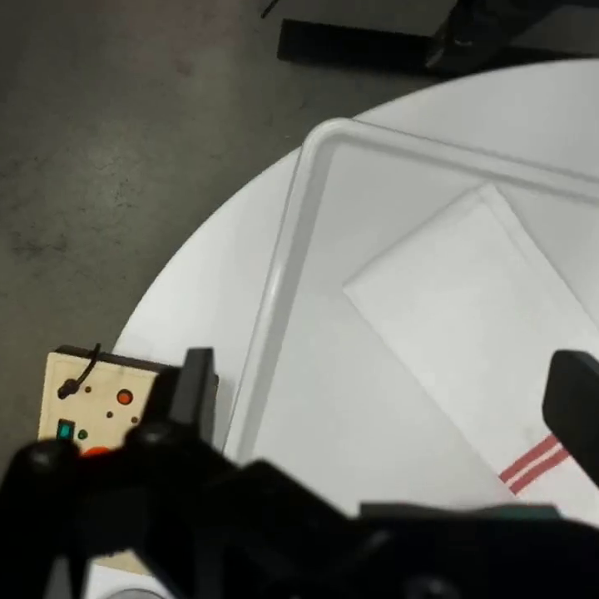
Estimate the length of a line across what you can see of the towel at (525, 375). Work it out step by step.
Actual size ≈ 14.4 cm
Endpoints: (457, 426), (594, 325)
Apparent size = sqrt((594 - 457)^2 + (426 - 325)^2) = 170 px
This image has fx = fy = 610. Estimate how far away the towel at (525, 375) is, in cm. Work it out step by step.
Depth = focal length * actual size / apparent size = 610 * 14.4 / 170 = 51.7 cm
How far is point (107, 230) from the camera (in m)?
1.287
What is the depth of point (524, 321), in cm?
52.6
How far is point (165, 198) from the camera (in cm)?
126.5
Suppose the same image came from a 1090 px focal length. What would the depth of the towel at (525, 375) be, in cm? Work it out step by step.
Depth = focal length * actual size / apparent size = 1090 * 14.4 / 170 = 92.3 cm
